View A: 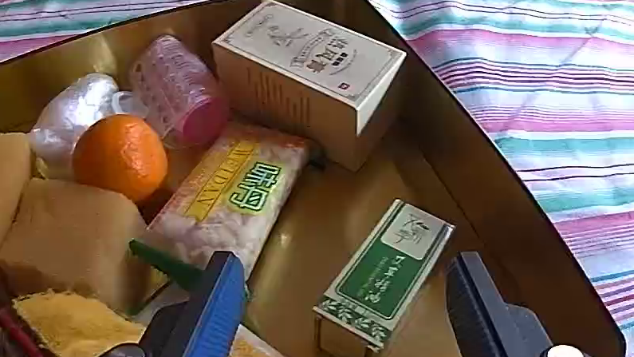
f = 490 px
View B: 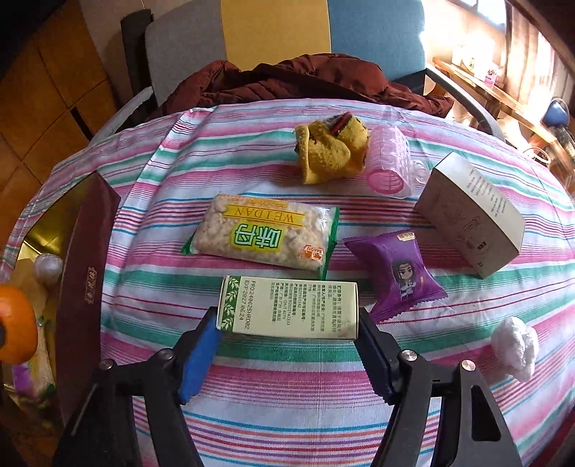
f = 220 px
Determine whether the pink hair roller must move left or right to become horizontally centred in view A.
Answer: right
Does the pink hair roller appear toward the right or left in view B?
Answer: right
